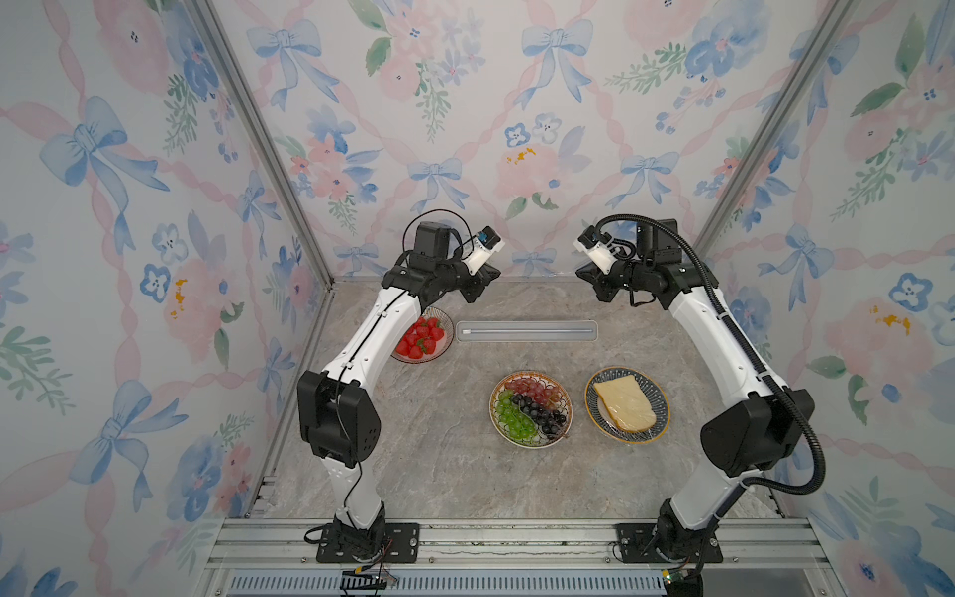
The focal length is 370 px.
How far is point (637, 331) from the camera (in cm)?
110.9
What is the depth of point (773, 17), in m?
0.730
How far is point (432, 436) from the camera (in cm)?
90.8
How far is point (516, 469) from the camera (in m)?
0.856
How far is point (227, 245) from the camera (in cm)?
78.0
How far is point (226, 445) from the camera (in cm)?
78.5
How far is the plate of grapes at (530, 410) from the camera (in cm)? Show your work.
Physical size ≈ 19.7 cm
Edges: (530, 371), (530, 449)
Size in the image = 449 - 371 = 78 px
Depth = focal length * physical size / size in the image = 370 * 19.7 / 78 = 93.4 cm
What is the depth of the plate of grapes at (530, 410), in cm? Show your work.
Physical size ≈ 21.0 cm
Edges: (488, 410), (573, 410)
Size in the image = 573 - 488 = 85 px
Depth = focal length * physical size / size in the image = 370 * 21.0 / 85 = 91.4 cm
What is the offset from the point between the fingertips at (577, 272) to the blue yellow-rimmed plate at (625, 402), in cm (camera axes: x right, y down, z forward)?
14.1, 31.0, 9.2
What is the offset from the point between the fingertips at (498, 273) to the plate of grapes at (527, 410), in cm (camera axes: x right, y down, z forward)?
7.4, 32.0, 7.4
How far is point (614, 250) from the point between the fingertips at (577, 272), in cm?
13.4
